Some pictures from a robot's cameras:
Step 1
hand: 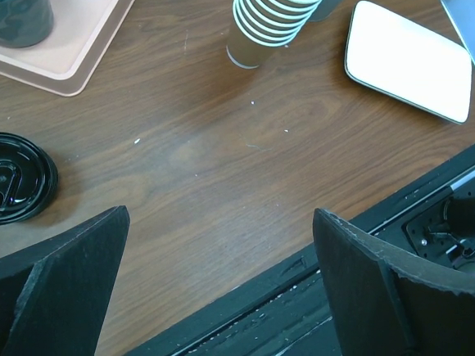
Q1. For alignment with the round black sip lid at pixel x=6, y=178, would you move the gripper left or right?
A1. The round black sip lid at pixel x=6, y=178? left.

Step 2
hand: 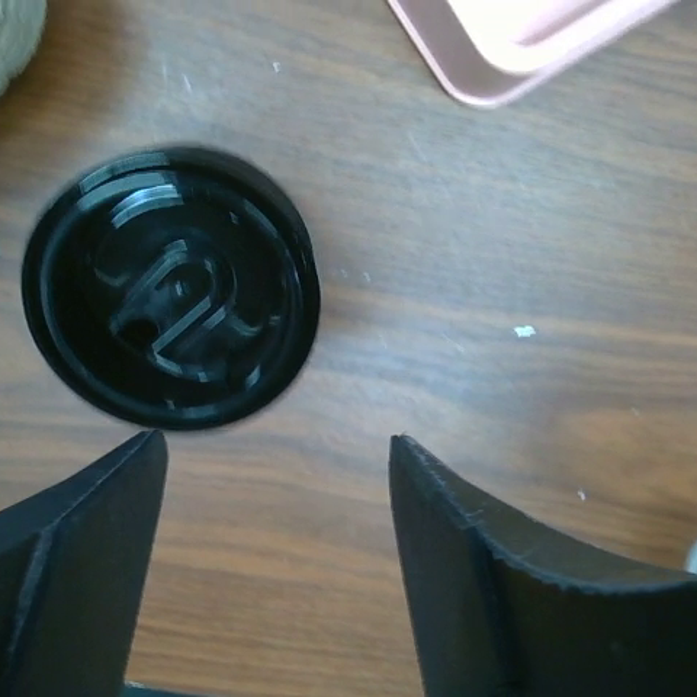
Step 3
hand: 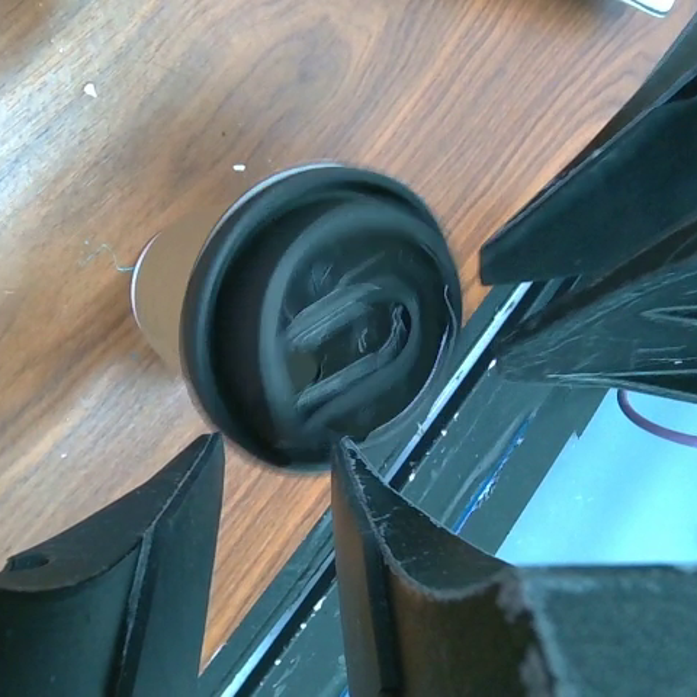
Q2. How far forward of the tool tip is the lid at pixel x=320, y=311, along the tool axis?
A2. Around 2.5 centimeters forward.

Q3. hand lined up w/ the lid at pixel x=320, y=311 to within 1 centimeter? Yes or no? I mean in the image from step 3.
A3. no

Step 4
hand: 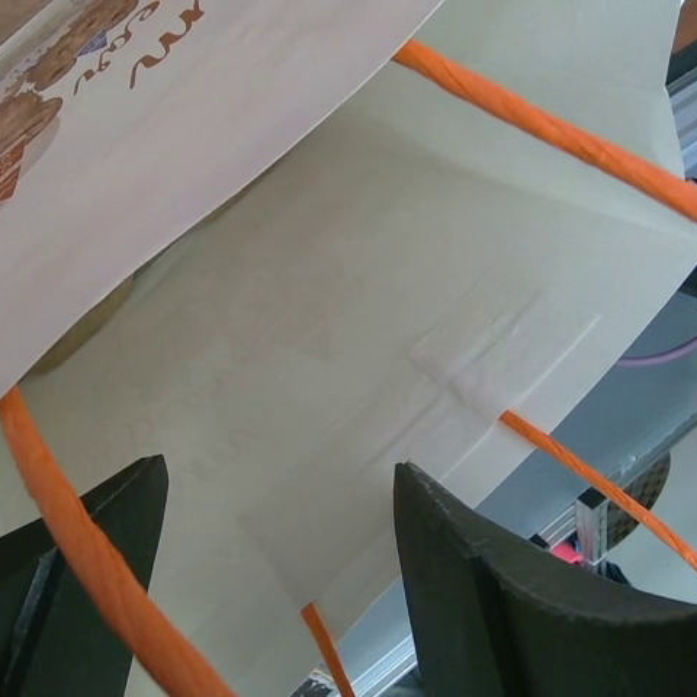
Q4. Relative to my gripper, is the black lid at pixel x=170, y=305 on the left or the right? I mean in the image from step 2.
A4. Looks like left.

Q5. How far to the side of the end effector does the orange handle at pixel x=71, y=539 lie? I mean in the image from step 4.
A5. About 2.8 centimeters left.

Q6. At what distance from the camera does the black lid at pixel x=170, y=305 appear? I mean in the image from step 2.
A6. Close to 18.7 centimeters.

